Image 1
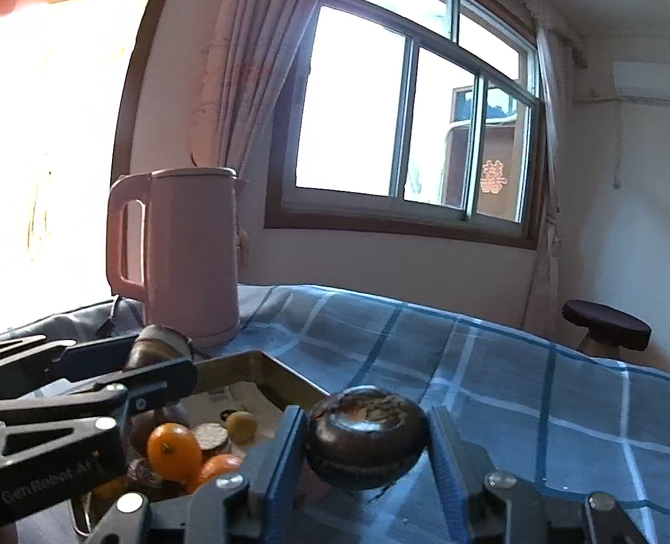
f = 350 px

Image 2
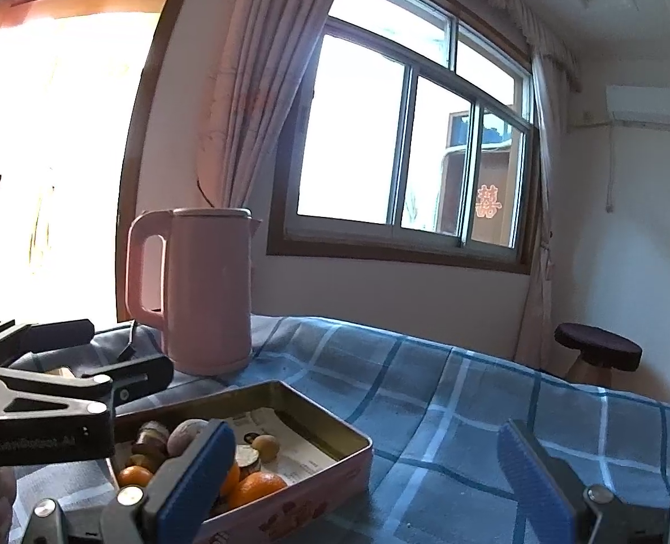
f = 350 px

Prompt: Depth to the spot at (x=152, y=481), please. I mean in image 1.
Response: ~162 mm

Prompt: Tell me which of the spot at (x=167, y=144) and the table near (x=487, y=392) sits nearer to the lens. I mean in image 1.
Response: the table near (x=487, y=392)

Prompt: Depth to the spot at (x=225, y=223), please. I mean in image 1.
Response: ~430 mm

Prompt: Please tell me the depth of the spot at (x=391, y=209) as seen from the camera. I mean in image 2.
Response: ~1624 mm

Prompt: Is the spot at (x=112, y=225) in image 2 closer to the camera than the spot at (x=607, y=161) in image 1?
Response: yes

